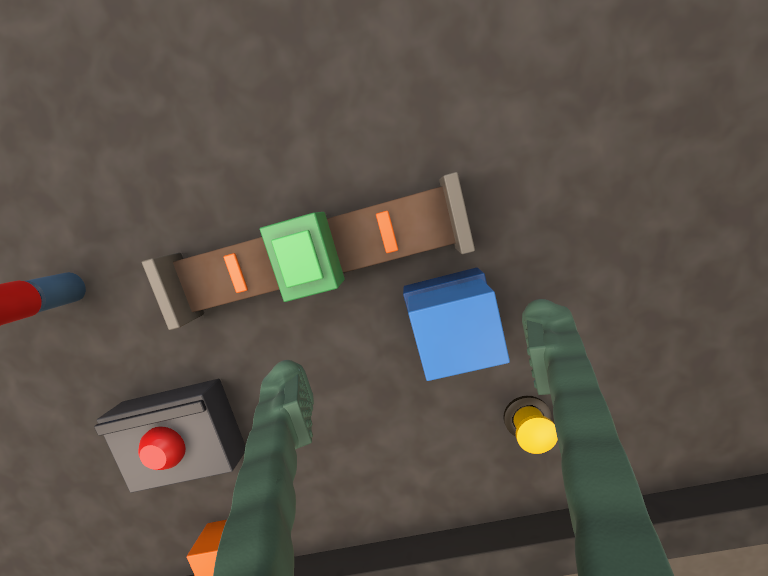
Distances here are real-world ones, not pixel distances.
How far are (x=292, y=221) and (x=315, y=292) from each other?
8.3cm

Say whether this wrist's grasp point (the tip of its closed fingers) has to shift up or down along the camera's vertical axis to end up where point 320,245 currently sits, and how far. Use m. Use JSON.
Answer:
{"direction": "up", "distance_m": 0.077}

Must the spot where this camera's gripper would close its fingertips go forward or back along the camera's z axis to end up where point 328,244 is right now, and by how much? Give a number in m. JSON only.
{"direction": "forward", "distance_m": 0.266}

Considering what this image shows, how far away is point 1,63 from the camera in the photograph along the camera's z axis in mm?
473

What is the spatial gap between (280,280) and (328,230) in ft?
0.272

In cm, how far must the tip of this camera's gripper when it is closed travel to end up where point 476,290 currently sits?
24.8

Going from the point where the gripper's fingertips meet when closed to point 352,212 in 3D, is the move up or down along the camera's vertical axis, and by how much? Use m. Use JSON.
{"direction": "up", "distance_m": 0.122}

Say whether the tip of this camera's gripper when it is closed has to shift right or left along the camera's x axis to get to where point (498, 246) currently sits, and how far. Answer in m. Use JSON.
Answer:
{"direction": "right", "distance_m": 0.133}

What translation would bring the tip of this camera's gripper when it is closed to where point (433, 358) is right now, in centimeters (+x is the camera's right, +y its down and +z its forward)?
(3.9, 4.4, 23.0)

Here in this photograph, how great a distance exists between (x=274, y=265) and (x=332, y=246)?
72 millimetres

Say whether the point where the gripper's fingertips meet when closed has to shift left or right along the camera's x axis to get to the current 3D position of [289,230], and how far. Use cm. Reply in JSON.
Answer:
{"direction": "left", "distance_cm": 11.7}

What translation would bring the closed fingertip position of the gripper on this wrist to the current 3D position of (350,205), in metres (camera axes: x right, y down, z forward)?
(-0.056, -0.136, 0.314)

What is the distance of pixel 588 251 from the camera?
1.571 feet

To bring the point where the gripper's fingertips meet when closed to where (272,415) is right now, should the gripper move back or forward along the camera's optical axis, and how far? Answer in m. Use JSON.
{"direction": "back", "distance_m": 0.037}

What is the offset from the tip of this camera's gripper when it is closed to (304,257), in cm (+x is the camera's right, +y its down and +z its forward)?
(-10.0, -6.4, 24.5)

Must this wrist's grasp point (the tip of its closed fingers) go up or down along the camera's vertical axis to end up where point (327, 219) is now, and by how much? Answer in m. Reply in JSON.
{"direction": "up", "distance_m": 0.114}

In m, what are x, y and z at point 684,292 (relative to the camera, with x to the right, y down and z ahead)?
(0.383, 0.006, 0.483)

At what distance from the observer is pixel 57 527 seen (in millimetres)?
624

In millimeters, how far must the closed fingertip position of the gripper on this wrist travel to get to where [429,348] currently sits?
233

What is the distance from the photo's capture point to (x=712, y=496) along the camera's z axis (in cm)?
51.6
